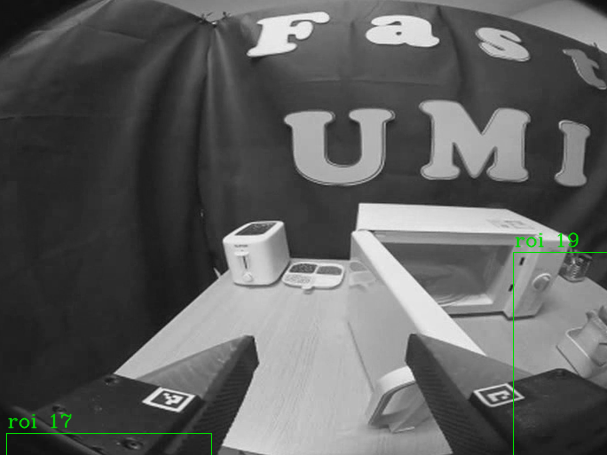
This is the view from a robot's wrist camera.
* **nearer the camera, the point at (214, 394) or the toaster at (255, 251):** point at (214, 394)
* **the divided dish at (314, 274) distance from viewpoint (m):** 0.78
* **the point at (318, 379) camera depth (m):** 0.40
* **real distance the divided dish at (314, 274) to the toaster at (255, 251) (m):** 0.20
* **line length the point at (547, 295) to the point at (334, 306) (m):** 0.59
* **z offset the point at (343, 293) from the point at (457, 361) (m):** 0.59
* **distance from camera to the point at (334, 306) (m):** 0.63
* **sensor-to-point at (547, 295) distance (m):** 0.53
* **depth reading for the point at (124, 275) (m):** 0.65
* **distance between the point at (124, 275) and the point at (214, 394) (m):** 0.73
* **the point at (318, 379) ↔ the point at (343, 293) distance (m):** 0.31
